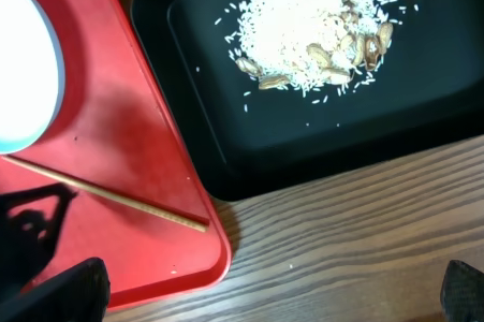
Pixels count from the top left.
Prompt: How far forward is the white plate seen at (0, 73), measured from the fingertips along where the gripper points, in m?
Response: 0.271 m

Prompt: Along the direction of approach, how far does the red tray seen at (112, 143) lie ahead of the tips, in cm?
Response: 24.4 cm

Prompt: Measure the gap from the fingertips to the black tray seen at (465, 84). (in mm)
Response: 247 mm

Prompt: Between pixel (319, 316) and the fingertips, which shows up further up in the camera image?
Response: The fingertips

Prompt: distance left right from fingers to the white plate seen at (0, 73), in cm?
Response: Left: 27.6 cm

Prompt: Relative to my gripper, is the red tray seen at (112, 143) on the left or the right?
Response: Left

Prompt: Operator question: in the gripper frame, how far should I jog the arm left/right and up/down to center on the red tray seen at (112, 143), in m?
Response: Left: 0.164 m, down: 0.068 m

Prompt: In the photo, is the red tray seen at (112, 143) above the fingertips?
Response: Yes

